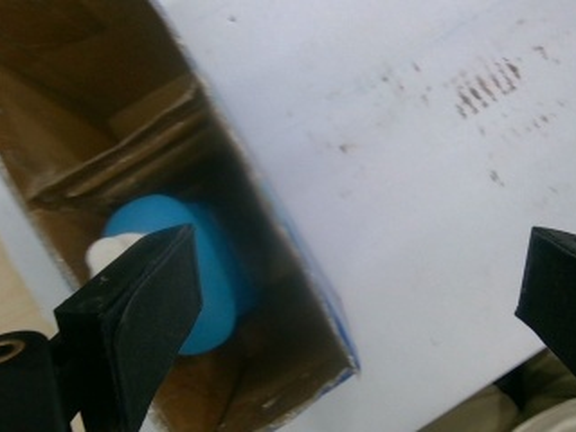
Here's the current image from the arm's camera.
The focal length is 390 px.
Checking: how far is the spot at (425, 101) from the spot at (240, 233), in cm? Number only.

20.9

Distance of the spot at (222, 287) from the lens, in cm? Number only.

19.4

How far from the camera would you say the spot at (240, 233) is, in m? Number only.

0.353

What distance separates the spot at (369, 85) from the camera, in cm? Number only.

35.5

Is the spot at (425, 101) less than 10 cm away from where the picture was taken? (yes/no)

No

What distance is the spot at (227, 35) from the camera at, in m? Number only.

0.361

